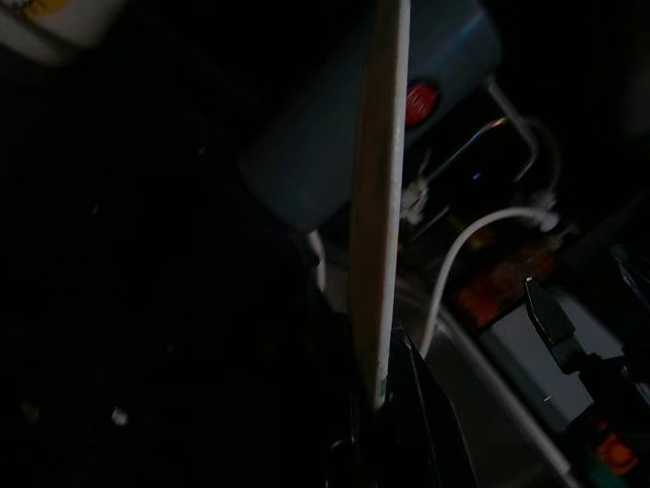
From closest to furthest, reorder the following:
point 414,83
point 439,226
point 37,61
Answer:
point 37,61 → point 414,83 → point 439,226

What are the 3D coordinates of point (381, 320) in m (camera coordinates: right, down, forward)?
(0.009, 0.013, 0.072)

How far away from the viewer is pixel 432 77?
352mm

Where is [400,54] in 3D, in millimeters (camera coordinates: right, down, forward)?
(12, -32, 70)

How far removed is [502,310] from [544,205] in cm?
30.1

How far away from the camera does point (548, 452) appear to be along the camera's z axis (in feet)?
2.203

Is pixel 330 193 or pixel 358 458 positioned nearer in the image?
pixel 358 458

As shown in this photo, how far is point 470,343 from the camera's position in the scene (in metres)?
0.783

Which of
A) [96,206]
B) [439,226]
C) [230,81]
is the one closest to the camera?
[96,206]

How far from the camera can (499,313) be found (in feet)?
2.808

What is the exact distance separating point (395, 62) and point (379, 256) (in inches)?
1.31

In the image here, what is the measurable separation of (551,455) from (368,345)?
760 millimetres

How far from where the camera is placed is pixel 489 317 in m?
0.856

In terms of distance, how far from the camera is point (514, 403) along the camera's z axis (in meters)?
0.721

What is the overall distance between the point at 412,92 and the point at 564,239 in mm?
600

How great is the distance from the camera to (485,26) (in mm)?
337

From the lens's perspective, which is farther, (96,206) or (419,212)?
(419,212)

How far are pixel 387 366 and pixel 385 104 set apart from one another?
0.046 meters

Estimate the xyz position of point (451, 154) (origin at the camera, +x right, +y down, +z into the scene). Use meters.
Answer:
(0.180, -0.135, 0.612)

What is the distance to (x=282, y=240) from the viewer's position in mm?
379

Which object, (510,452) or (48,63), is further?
(510,452)

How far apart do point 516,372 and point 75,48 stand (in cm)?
87.0

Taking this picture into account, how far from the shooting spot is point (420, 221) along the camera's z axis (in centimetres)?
62.8
